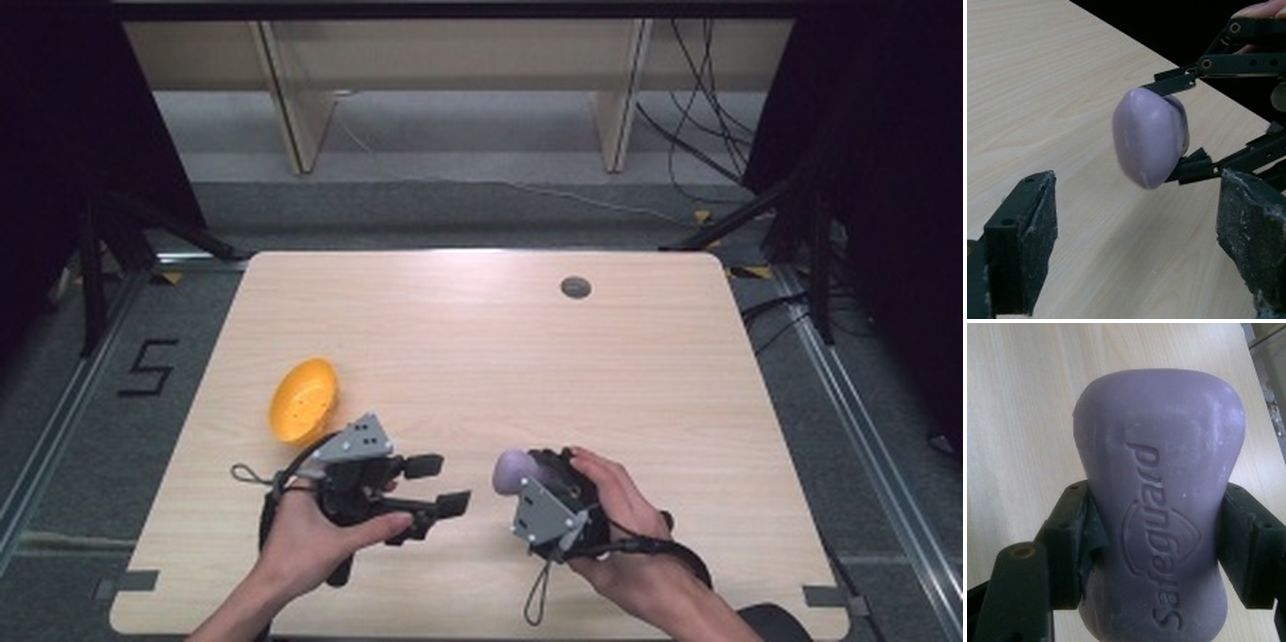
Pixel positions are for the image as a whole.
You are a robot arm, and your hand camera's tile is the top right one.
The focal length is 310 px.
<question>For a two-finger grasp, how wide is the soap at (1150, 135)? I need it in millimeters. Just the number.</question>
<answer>43</answer>
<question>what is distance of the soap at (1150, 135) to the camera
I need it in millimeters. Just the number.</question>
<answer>157</answer>
